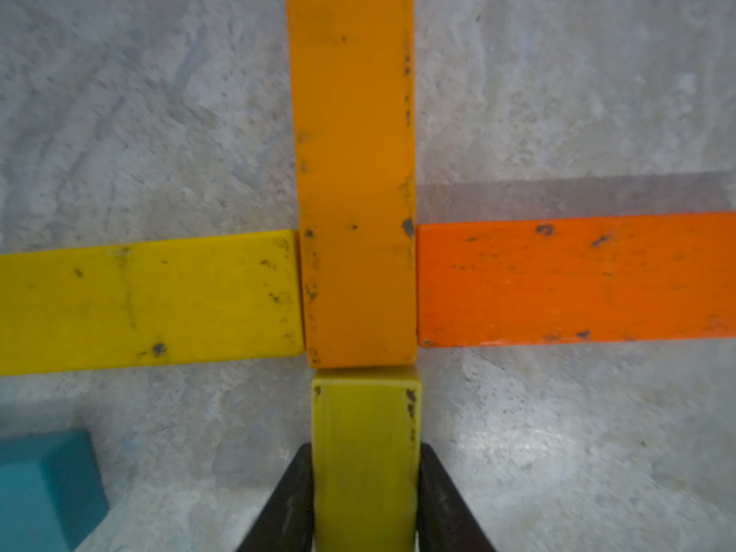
To be aimed dead at the amber block @ (353, 181), I should move in my camera view up.
Getting the fingertips onto the olive-yellow block @ (363, 411) requires moving zero centimetres to the left, three centimetres up and one centimetre back.
Along the tool axis, the amber block @ (353, 181) sits beyond the tool tip by one centimetre.
The camera sees the yellow block @ (121, 301) at a depth of eight centimetres.
The gripper is lined up with the orange block @ (600, 278) once it moves six centimetres to the right and six centimetres up.
The distance separating the teal block @ (2, 487) from the fingertips is ten centimetres.
